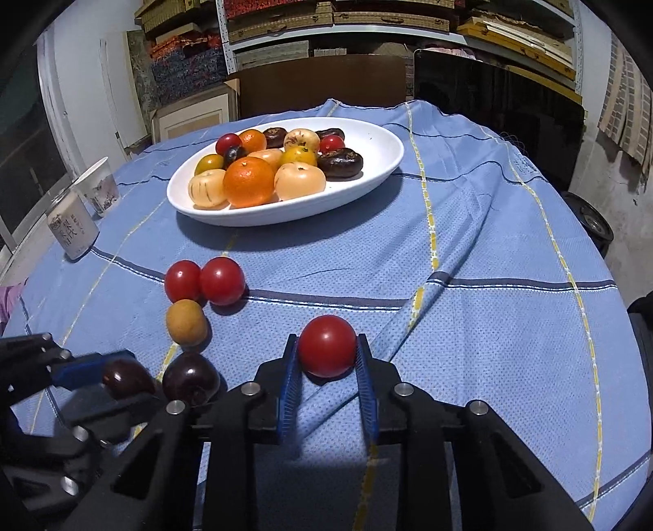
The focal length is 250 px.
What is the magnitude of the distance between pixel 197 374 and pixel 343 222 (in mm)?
152

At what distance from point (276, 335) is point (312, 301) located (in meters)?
0.030

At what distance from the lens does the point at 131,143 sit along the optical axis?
3.304ft

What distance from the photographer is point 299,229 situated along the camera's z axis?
0.198 meters

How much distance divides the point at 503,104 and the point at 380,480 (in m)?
2.806

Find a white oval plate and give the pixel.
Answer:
(380, 163)

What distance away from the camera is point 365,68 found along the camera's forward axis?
84.3cm

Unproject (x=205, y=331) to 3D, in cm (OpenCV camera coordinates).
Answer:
(-7.3, 3.1, 13.4)

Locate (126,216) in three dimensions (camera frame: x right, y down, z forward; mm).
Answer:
(-283, -88, 262)

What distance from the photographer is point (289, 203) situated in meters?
0.158

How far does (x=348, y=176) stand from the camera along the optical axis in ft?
0.743

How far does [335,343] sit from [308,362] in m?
0.016

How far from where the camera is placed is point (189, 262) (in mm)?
149

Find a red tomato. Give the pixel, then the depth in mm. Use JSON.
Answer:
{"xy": [327, 345], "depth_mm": 106}

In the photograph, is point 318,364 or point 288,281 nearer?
point 318,364

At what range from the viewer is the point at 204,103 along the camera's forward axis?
38.76 inches

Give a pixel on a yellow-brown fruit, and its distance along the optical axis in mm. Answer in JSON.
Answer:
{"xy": [187, 322], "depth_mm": 124}

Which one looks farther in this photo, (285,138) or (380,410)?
(285,138)

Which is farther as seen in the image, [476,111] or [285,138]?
[476,111]

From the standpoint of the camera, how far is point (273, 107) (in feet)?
3.384
